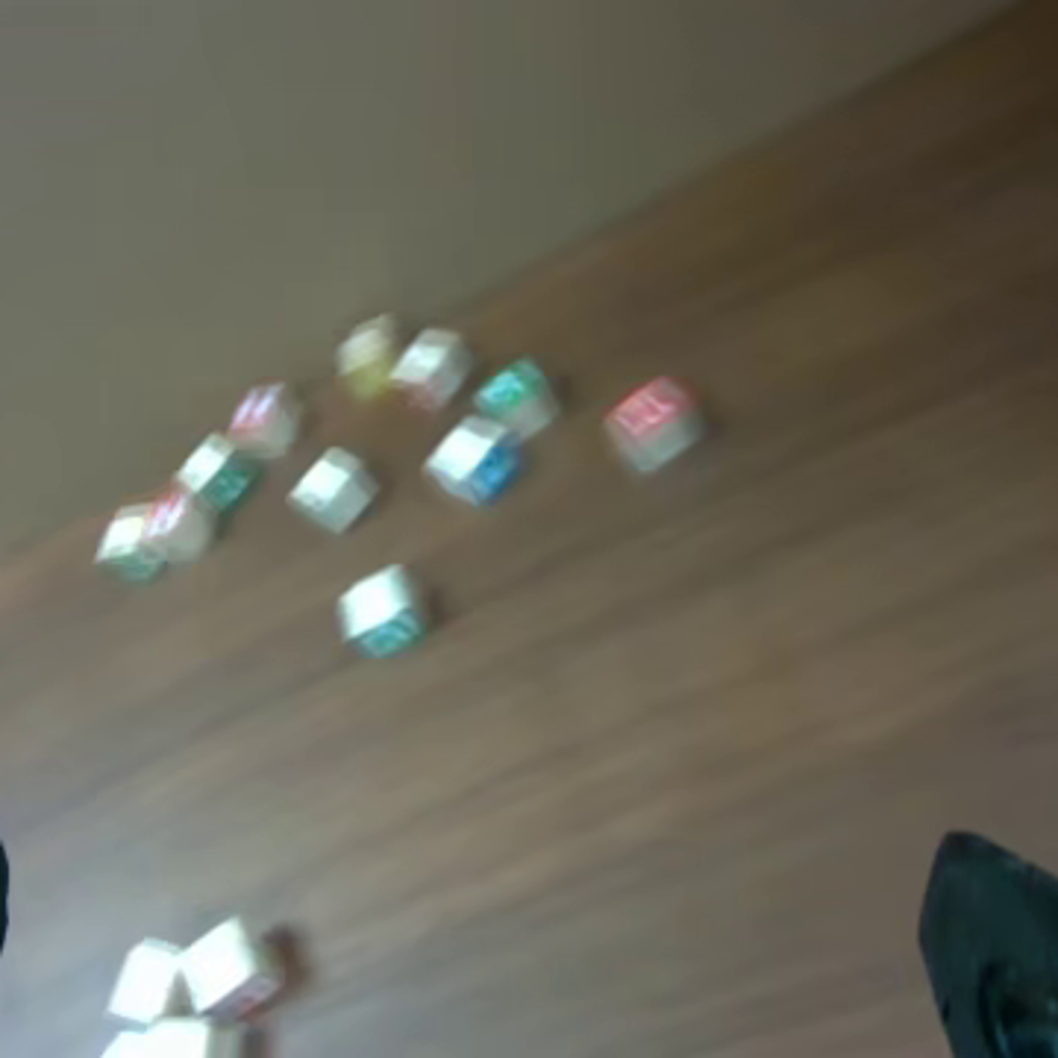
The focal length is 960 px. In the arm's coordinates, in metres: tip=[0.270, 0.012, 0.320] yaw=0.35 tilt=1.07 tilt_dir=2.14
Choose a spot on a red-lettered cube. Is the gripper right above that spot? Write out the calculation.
Red-lettered cube: pixel (653, 424)
Going straight down, the gripper lands: below the picture
Error right in the picture ~ -0.015 m
Error up in the picture ~ 0.308 m
Picture right, in the arm's axes = (cos(yaw), sin(yaw)) = (cos(0.35), sin(0.35)) = (0.939, 0.343)
Picture up, in the arm's axes = (-sin(yaw), cos(yaw)) = (-0.343, 0.939)
Move = error right * picture right + error up * picture up = -0.015 * (0.939, 0.343) + 0.308 * (-0.343, 0.939) = (-0.120, 0.284) m
Goal = tip + move = (0.270, 0.012) + (-0.120, 0.284) = (0.150, 0.296) m
Length of the move = sqrt((-0.120)**2 + 0.284**2) = 0.308 m
Lined up (within 0.02 m)? 0.308 >= 0.02, so no
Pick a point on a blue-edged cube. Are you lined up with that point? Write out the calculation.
Blue-edged cube: pixel (377, 612)
Going straight down, the gripper lands: below the picture
Error right in the picture ~ -0.175 m
Error up in the picture ~ 0.227 m
Picture right, in the arm's axes = (cos(yaw), sin(yaw)) = (cos(0.35), sin(0.35)) = (0.939, 0.343)
Picture up, in the arm's axes = (-sin(yaw), cos(yaw)) = (-0.343, 0.939)
Move = error right * picture right + error up * picture up = -0.175 * (0.939, 0.343) + 0.227 * (-0.343, 0.939) = (-0.242, 0.153) m
Goal = tip + move = (0.270, 0.012) + (-0.242, 0.153) = (0.028, 0.165) m
Length of the move = sqrt((-0.242)**2 + 0.153**2) = 0.286 m
Lined up (within 0.02 m)? 0.286 >= 0.02, so no
